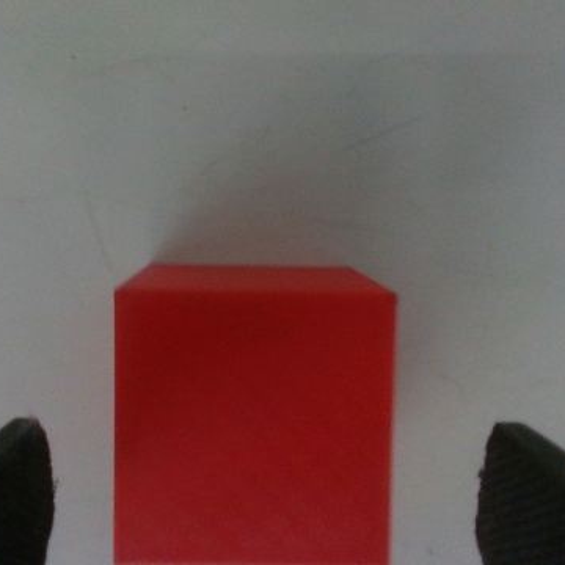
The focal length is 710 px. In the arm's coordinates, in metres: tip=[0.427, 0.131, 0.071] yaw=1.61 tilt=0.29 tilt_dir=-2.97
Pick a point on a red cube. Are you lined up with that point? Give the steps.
Red cube: at (255, 346)
Where the gripper would land: (268, 445)
Gap right in the image ≈ -0.003 m
Gap up in the image ≈ 0.018 m
Image right, in the arm's axes = (cos(yaw), sin(yaw)) = (cos(1.61), sin(1.61)) = (-0.039, 0.999)
Image up, in the arm's axes = (-sin(yaw), cos(yaw)) = (-0.999, -0.039)
Move = gap right × image right + gap up × image up = -0.003 × (-0.039, 0.999) + 0.018 × (-0.999, -0.039) = (-0.018, -0.004) m
Goal = tip + move = (0.427, 0.131) + (-0.018, -0.004) = (0.409, 0.127) m
Distance to move = √((-0.018)² + (-0.004)²) = 0.018 m
Lined up (within 0.02 m)? 0.018 < 0.02, so yes
